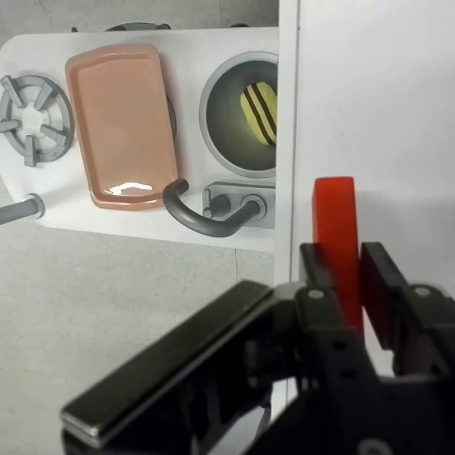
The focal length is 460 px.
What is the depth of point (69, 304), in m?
1.433
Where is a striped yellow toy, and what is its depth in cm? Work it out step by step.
Location: (258, 97)
Edge pixels: (258, 82), (258, 140)
Span in pixels = 140 - 82 = 58 px
Real span ≈ 8.0 cm
Distance from the camera = focal length * real span / span in pixels = 460 * 8.0 / 58 = 63.4 cm
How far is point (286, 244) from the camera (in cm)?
25.3
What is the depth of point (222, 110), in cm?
65.3
